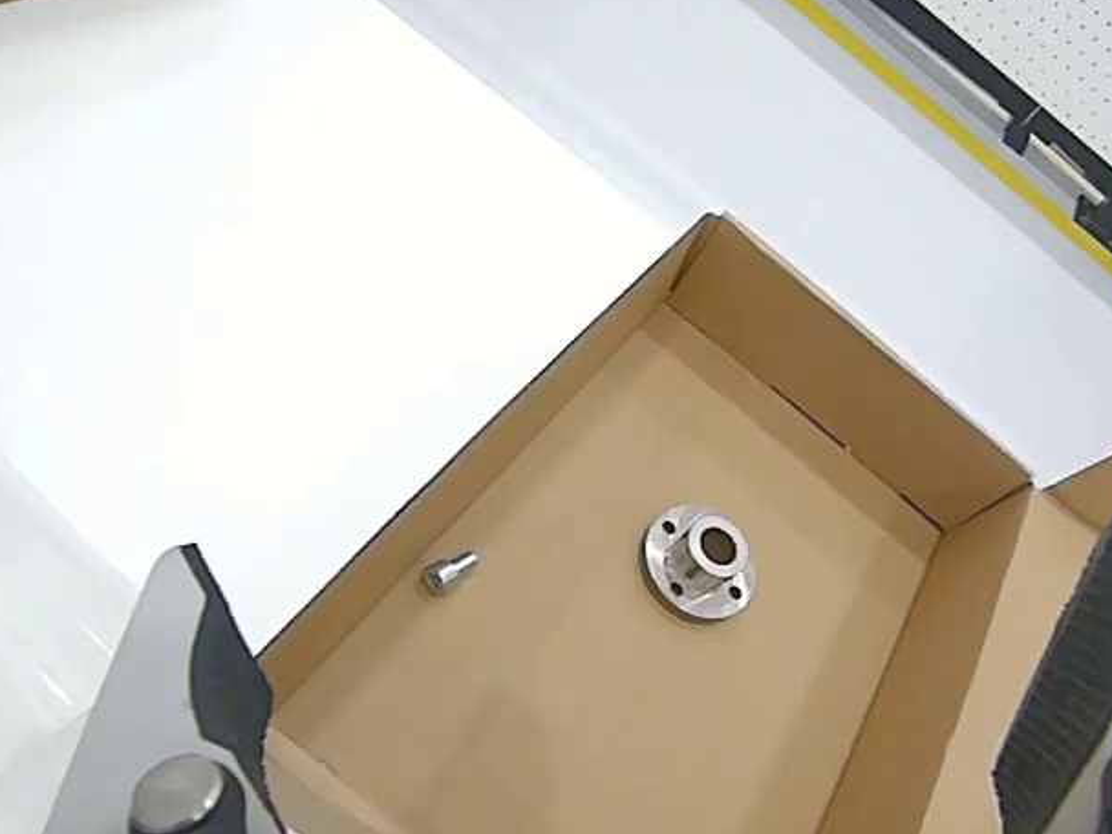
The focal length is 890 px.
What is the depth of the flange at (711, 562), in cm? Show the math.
Physical size ~ 4.7 cm
Endpoints: (644, 579), (749, 553)
Size in the image = sqrt((749 - 644)**2 + (579 - 553)**2) = 108 px
Distance = focal length * physical size / size in the image = 890 * 4.7 / 108 = 38.7 cm
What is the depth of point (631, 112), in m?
1.38
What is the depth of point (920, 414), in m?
0.43
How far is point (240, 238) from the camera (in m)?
0.37
